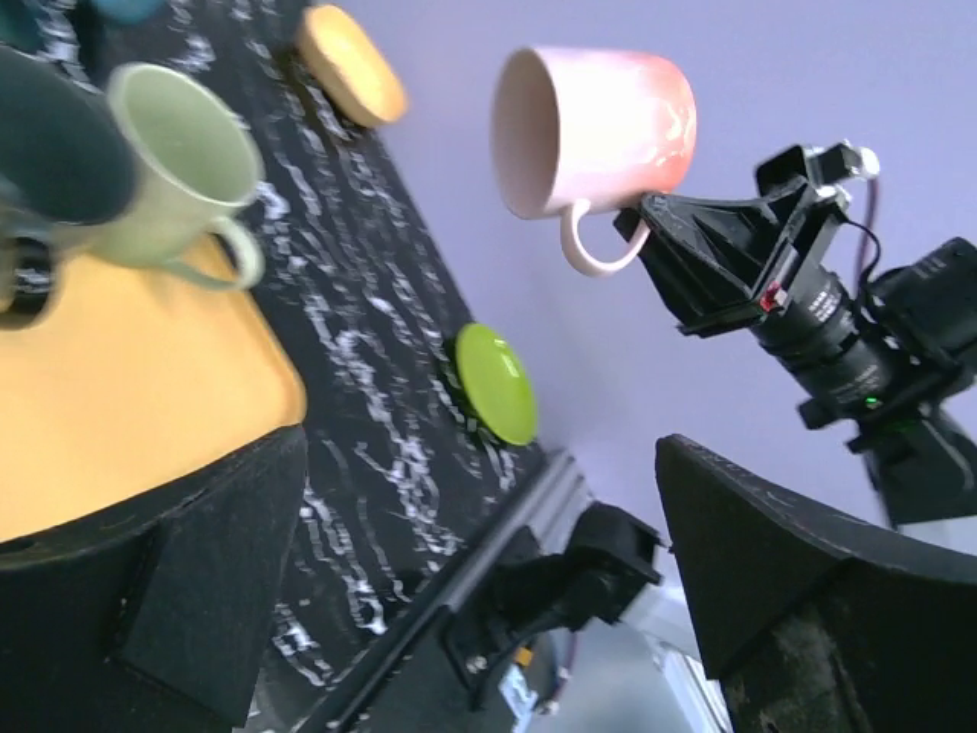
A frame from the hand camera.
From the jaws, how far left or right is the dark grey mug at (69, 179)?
It's 19.8 cm left.

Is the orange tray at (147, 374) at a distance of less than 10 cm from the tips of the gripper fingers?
Nope.

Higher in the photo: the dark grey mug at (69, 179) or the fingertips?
In the photo, the dark grey mug at (69, 179) appears higher than the fingertips.

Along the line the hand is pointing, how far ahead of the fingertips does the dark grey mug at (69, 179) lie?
Around 16.6 cm forward.

